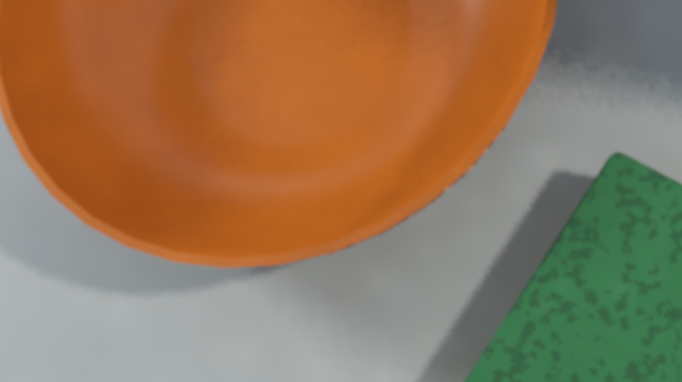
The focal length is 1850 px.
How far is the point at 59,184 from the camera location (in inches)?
22.03

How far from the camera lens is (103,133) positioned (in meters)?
0.592

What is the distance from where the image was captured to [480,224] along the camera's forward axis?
1.860 ft

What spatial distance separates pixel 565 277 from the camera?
0.526 m

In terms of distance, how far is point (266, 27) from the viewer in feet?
1.985

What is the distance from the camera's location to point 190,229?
565 millimetres

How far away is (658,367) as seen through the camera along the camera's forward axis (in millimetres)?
510

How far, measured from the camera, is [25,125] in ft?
1.877

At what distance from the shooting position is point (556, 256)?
52.9 centimetres

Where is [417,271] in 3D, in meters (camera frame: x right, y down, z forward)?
(0.024, 0.025, 0.567)
